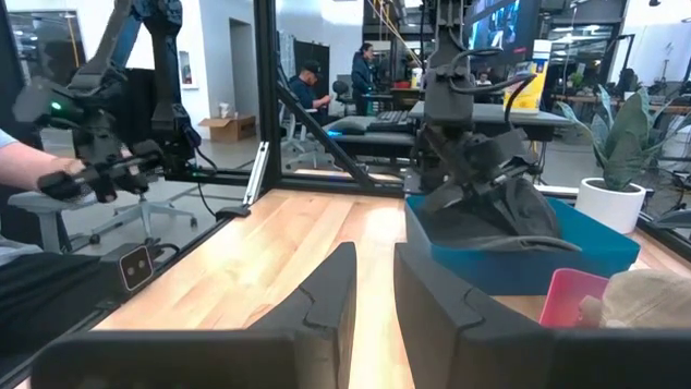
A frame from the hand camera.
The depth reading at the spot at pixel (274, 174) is 81.0 centimetres.
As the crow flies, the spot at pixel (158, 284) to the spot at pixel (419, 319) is 44.8 centimetres.
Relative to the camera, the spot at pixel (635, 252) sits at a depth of 40.8 centimetres.
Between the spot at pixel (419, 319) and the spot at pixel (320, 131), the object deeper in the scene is the spot at pixel (320, 131).
